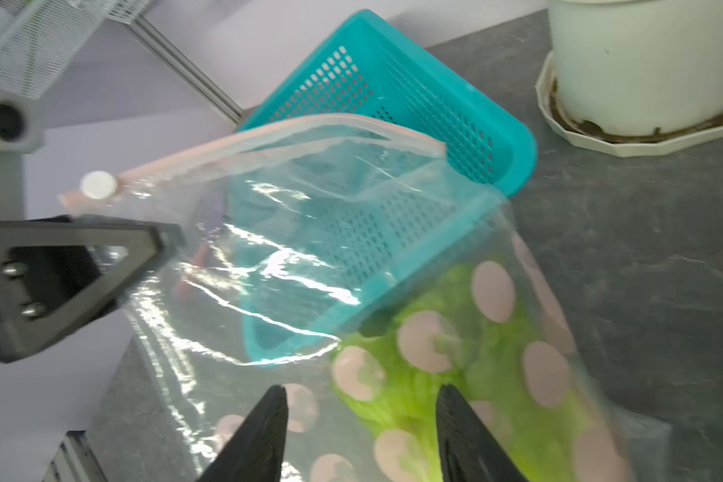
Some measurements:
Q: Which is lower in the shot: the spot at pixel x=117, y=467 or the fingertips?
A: In the shot, the spot at pixel x=117, y=467 appears lower than the fingertips.
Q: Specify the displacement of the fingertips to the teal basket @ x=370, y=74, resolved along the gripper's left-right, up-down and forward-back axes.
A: To get to the teal basket @ x=370, y=74: 12 mm to the right, 88 mm up and 421 mm forward.
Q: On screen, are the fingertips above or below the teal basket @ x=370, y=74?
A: In the image, the fingertips are below the teal basket @ x=370, y=74.
